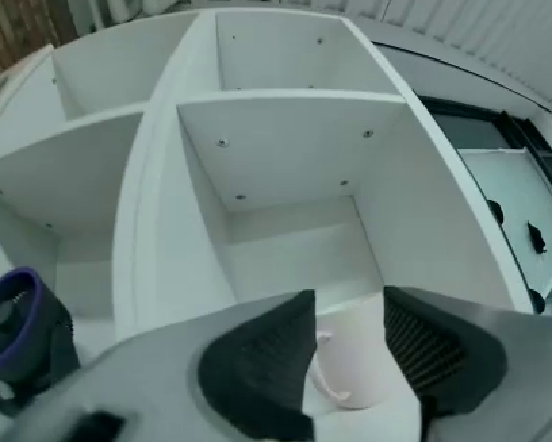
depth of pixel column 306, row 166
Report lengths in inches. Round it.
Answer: 12 in
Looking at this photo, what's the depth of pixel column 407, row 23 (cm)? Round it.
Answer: 85 cm
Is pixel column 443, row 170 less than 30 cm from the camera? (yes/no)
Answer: yes
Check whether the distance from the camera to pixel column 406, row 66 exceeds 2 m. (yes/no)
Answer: no
